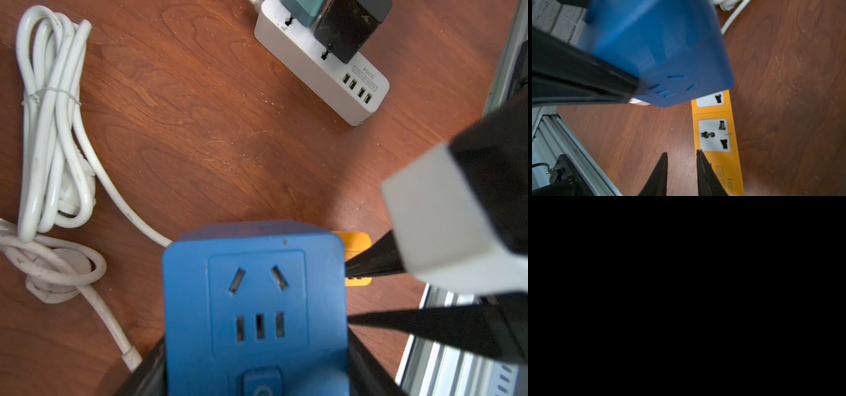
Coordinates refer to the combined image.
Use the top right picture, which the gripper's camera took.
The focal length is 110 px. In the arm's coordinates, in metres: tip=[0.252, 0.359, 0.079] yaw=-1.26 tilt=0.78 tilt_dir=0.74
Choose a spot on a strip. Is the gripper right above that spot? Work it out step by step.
Strip: at (715, 135)
Going straight down, the gripper lands at: (696, 150)
Offset right in the picture ≈ 0.022 m
Offset up in the picture ≈ 0.016 m
Picture right, in the arm's axes = (cos(yaw), sin(yaw)) = (cos(-1.26), sin(-1.26)) = (0.306, -0.952)
Picture up, in the arm's axes = (-sin(yaw), cos(yaw)) = (0.952, 0.306)
Move = offset right × picture right + offset up × picture up = 0.022 × (0.306, -0.952) + 0.016 × (0.952, 0.306) = (0.022, -0.016) m
Target = tip + move = (0.252, 0.359) + (0.022, -0.016) = (0.274, 0.343) m
Length of the move = √(0.022² + (-0.016)²) = 0.027 m
Lined up (within 0.02 m)? 0.027 ≥ 0.02, so no
